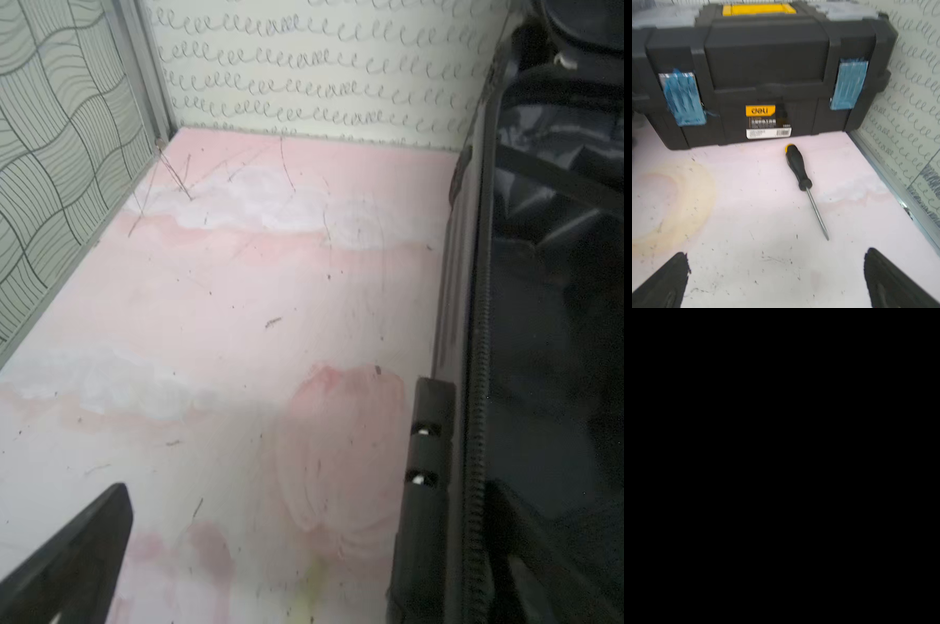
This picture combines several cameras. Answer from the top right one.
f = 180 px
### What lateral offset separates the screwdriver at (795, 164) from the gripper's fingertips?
right 3.4 centimeters

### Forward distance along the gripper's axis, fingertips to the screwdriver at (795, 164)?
around 20.1 centimeters

